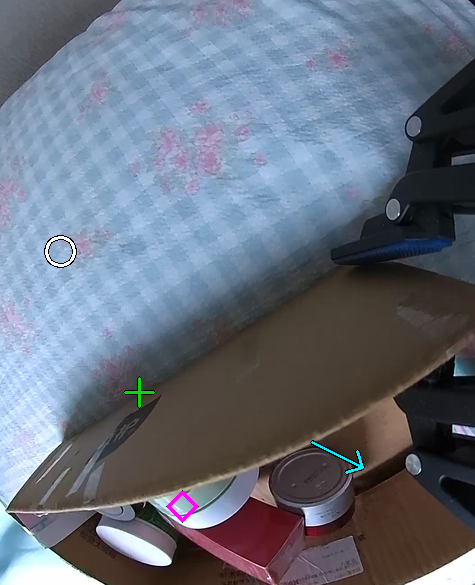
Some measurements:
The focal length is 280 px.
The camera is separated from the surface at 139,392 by 0.286 metres.
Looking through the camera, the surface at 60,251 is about 0.259 metres away.
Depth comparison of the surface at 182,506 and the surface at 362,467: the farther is the surface at 362,467.
